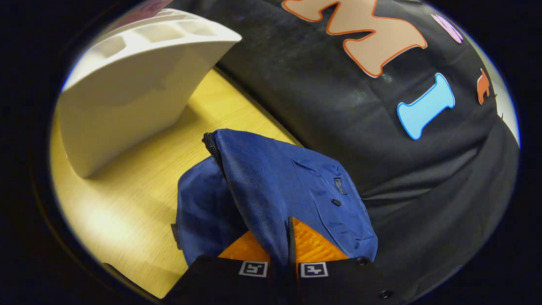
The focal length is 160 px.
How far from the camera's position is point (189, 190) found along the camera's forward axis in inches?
6.60

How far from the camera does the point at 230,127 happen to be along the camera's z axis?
1.141 feet

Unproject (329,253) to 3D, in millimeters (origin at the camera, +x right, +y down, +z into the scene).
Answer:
(35, 72, 74)

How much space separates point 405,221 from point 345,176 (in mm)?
512

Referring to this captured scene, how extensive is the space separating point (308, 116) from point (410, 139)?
15.08 inches

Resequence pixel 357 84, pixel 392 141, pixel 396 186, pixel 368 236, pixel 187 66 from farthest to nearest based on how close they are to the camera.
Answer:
pixel 396 186 → pixel 392 141 → pixel 357 84 → pixel 368 236 → pixel 187 66

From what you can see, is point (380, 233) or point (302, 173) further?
point (380, 233)

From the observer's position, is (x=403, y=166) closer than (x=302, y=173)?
No

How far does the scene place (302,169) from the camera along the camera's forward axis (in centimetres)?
28.7

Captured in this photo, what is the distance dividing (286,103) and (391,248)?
0.845m

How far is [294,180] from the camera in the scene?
253mm

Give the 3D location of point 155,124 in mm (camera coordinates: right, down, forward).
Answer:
(-166, -44, 175)

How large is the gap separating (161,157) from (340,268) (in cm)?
24.1

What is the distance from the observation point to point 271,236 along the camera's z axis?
0.094m

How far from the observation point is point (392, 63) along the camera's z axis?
10.84 inches

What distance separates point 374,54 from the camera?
0.281 meters

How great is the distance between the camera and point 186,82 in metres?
0.160
